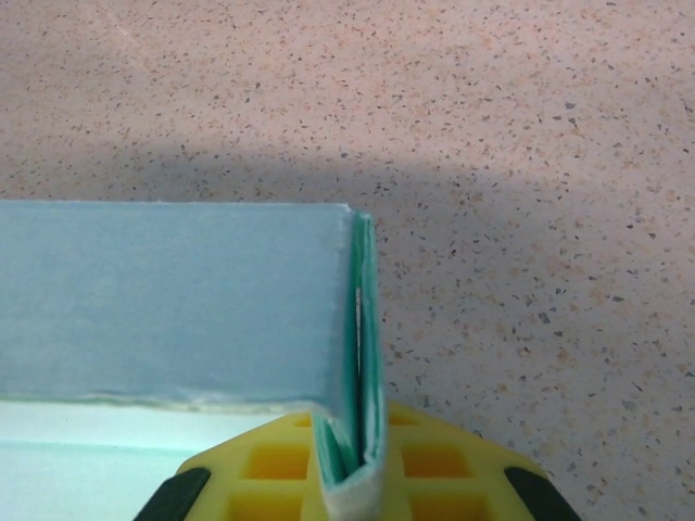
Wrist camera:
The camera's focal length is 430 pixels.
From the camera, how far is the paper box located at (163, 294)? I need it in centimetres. It's about 6.0 centimetres away.
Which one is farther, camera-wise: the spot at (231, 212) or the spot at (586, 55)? the spot at (586, 55)
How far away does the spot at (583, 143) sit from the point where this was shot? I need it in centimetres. 19.1 centimetres.
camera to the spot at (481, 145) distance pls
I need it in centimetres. It's about 20.2 centimetres away.
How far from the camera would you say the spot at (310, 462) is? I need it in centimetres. Close to 6.7 centimetres.
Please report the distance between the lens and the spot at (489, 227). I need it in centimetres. It's roughly 18.5 centimetres from the lens.
